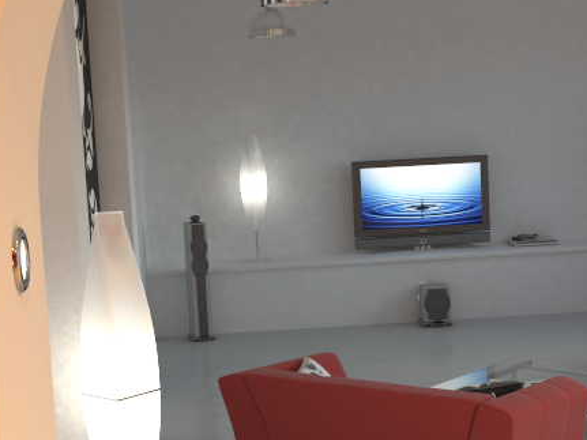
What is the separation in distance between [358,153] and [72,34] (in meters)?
7.13

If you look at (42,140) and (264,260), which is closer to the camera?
(42,140)

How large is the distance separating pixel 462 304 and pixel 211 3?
12.6 ft

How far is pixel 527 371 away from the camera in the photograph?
817 cm

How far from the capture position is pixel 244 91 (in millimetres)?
12071

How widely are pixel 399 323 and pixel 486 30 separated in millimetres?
3070

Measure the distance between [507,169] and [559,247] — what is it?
1018 millimetres

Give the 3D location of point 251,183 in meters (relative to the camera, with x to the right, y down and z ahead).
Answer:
(-0.41, -0.36, 11.76)

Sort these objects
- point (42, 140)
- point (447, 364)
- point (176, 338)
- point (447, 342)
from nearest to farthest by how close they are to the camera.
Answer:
point (42, 140) < point (447, 364) < point (447, 342) < point (176, 338)

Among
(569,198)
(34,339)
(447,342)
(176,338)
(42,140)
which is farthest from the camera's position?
(569,198)

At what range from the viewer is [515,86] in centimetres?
1222

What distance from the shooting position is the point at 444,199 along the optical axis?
474 inches

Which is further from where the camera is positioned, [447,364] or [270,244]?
[270,244]

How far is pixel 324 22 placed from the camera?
12.1 meters

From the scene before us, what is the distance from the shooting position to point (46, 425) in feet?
6.79

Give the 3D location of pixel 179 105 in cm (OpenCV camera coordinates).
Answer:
(-114, -114, 1205)

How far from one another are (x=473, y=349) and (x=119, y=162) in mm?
3985

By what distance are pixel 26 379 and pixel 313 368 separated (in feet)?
16.1

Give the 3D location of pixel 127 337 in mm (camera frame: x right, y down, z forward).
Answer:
(-655, 462, 4749)

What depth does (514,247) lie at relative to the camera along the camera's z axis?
12.0 metres

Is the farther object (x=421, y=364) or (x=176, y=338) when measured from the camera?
(x=176, y=338)

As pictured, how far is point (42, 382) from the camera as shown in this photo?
2053mm

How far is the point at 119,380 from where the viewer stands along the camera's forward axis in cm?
471
